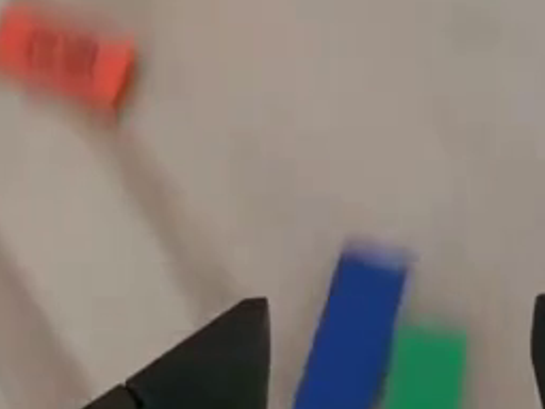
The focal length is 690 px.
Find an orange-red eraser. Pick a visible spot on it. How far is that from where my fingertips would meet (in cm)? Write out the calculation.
Where the fingertips would meet: at (398, 323), depth ≈ 10.9 cm
Orange-red eraser: at (58, 56), depth ≈ 20.5 cm
Forward = object depth − fingertip depth = 20.5 − 10.9 = 9.6 cm
Right of the fingertips ≈ -9.2 cm
Down from the fingertips ≈ -6.3 cm
Total distance = √(forward² + right² + down²) = √(9.6² + (-9.2)² + (-6.3)²) = 14.7 cm
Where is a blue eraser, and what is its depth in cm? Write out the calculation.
Pixel: (352, 348)
Edges: (319, 329), (388, 350)
Span in the image = √((388 − 319)² + (350 − 329)²) = 72 px
Physical span ≈ 1.9 cm
Distance from the camera = focal length × physical span ÷ span in the image = 690 × 1.9 ÷ 72 = 18.2 cm
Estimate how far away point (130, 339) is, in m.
0.195
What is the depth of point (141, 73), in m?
0.207
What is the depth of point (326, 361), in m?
0.184
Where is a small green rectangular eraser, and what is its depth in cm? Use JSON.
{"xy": [422, 407], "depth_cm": 17.9}
